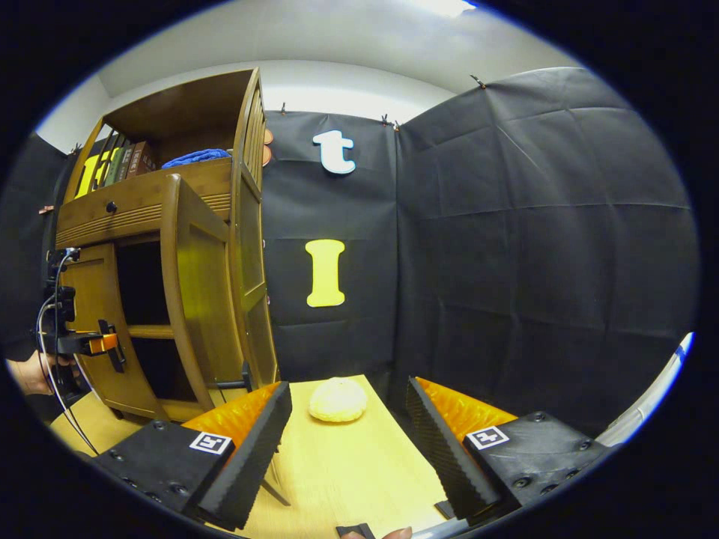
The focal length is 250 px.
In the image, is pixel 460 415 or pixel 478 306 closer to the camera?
pixel 460 415

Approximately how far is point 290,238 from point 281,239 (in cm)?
3.7

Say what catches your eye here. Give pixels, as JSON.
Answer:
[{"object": "bench", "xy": [342, 464]}]

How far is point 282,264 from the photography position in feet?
3.05

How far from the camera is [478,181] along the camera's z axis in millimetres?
699

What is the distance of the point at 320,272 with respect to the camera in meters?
0.99

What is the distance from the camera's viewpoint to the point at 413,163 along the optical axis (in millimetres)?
997

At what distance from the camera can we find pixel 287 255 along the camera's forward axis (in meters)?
0.94

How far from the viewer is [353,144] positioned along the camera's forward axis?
1018 millimetres

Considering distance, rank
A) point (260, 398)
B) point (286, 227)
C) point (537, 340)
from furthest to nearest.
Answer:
point (286, 227), point (537, 340), point (260, 398)

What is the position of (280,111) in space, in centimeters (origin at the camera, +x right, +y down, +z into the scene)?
(-36.6, -88.3, 88.3)

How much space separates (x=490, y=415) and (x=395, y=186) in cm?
116.7

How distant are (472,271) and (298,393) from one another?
795 mm

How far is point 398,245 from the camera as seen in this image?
112.6 centimetres

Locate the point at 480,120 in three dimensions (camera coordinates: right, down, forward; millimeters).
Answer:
(443, -604, 618)

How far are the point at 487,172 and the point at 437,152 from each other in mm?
290

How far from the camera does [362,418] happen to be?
2.002 feet

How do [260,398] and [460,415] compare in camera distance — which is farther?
[260,398]
